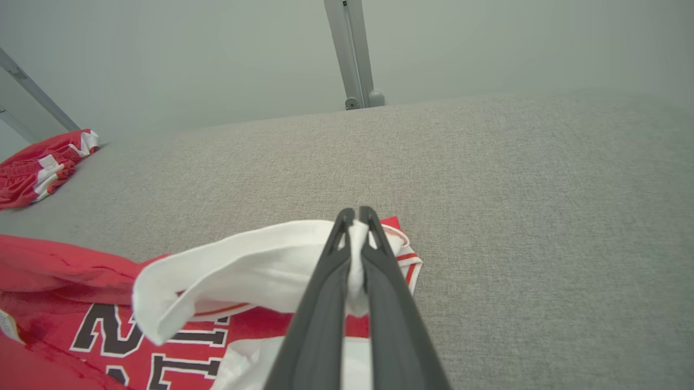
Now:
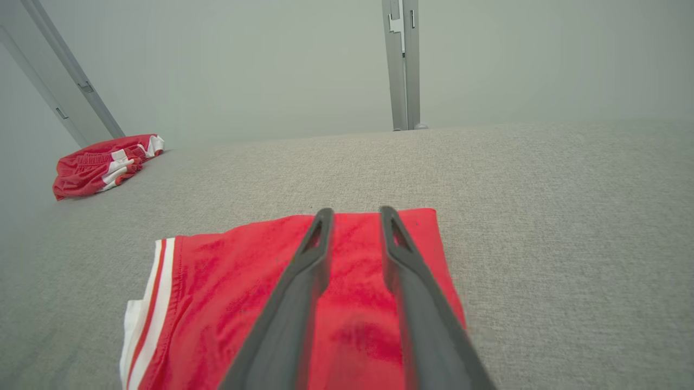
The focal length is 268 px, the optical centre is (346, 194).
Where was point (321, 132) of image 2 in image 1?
[273, 104]
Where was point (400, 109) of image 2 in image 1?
[351, 75]
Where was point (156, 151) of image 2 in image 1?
[91, 149]
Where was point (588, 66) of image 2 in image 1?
[545, 17]
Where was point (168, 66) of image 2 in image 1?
[97, 44]
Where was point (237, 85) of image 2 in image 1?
[174, 60]
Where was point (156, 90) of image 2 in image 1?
[91, 71]
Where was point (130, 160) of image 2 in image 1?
[60, 165]
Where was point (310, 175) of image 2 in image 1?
[226, 179]
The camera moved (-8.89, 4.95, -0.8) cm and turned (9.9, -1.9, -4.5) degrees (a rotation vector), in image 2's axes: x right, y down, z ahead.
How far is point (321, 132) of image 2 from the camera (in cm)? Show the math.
Same point in image 1: (273, 104)
Lens distortion: small
Corrected for the turn = (273, 104) rotated by (-9.9, 1.9, 4.5) degrees = (290, 149)
Disparity in x = 290 - 321 = -31 px
Pixels from centre = 290 - 346 = -56 px
Depth = (focal length * move right - pixels from centre * move ahead) / disparity = (268 * (-8.89) - (-56) * (-0.8)) / (-31) = (-2382.52 - 44.8) / (-31) = -2427.32 / (-31) = 78.3 cm
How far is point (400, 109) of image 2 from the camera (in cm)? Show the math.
Same point in image 1: (351, 75)
Lens distortion: small
Corrected for the turn = (351, 75) rotated by (-9.9, 1.9, 4.5) degrees = (366, 128)
Disparity in x = 366 - 400 = -34 px
Pixels from centre = 366 - 346 = 20 px
Depth = (focal length * move right - pixels from centre * move ahead) / disparity = (268 * (-8.89) - 20 * (-0.8)) / (-34) = (-2382.52 - (-16)) / (-34) = -2366.52 / (-34) = 69.6 cm
